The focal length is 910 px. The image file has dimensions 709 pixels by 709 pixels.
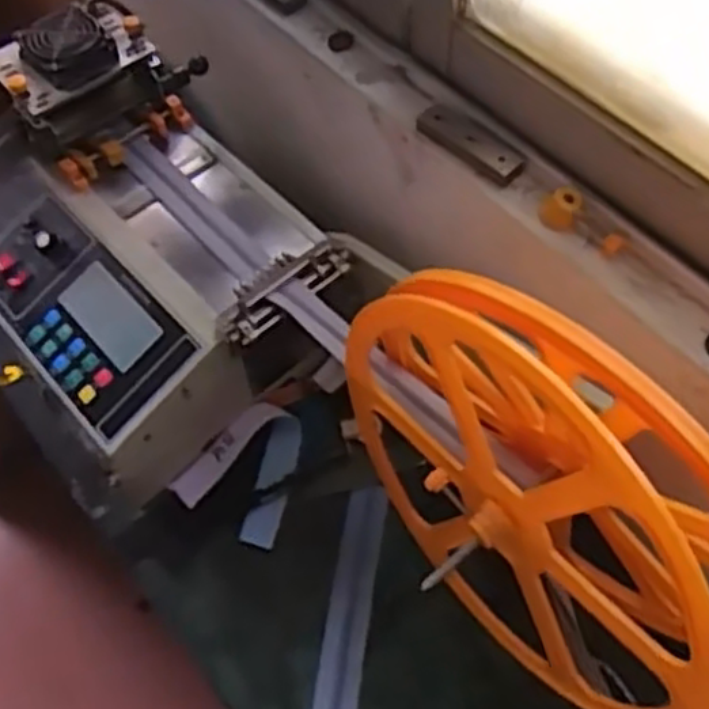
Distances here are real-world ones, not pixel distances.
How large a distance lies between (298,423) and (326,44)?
0.383 m

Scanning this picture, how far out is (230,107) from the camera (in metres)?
0.975

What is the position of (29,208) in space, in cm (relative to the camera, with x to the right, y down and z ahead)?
(-33.7, -15.4, 93.9)

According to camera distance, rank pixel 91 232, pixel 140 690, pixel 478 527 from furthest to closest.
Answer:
pixel 140 690
pixel 91 232
pixel 478 527

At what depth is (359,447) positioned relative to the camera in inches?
38.23

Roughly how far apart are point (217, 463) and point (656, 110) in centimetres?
54.8

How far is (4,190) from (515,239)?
0.556 m

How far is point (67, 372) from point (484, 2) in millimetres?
512

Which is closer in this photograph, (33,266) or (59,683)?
(33,266)

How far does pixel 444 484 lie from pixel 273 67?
1.506 ft

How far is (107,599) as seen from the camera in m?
1.358

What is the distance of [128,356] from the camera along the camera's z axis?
0.865m

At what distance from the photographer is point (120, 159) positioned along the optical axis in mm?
948

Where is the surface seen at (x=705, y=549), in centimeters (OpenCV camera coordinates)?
(23.4, 12.8, 61.7)

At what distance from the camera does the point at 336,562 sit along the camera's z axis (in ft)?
2.976

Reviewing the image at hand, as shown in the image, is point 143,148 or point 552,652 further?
point 143,148

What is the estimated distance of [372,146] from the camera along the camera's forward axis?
0.864 m

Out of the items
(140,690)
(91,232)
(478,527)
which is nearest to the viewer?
(478,527)

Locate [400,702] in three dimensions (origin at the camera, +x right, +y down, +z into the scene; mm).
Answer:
(41, 308, 847)

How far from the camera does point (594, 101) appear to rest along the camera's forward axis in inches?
27.90

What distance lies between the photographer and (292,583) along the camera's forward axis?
90.6cm

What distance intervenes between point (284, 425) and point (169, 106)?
1.191 feet

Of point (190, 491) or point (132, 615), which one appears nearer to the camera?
point (190, 491)
